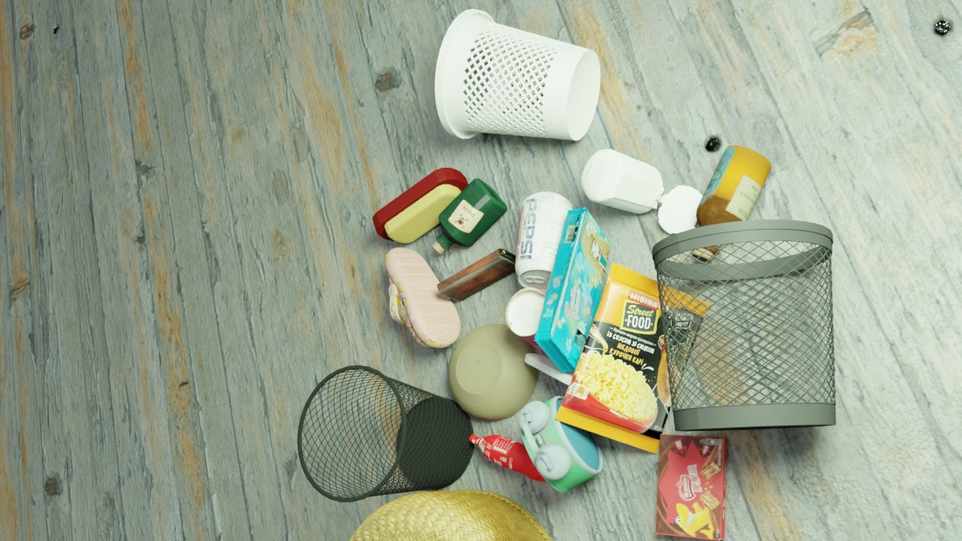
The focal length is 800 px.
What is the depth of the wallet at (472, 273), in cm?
125.2
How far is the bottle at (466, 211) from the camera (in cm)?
129.2
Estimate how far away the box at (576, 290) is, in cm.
112.0
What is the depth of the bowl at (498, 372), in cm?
122.4
